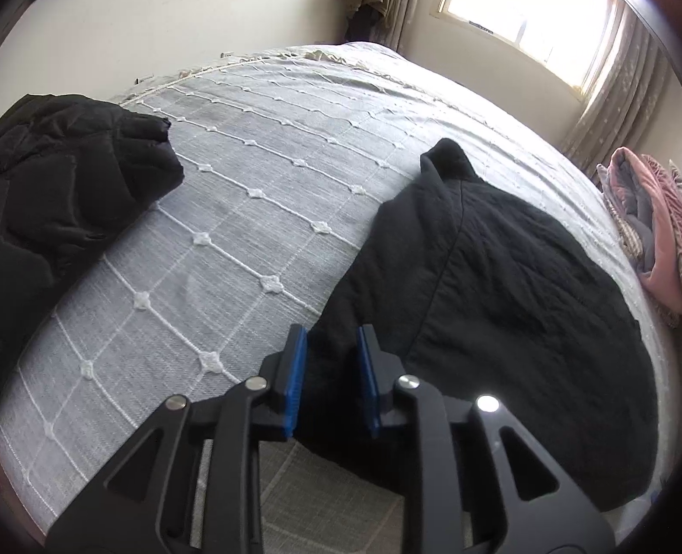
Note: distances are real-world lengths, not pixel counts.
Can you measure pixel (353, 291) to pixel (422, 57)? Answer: roughly 222.3 centimeters
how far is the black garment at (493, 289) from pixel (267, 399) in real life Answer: Estimated: 17.7 centimeters.
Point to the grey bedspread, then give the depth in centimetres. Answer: (255, 211), 20.5 centimeters
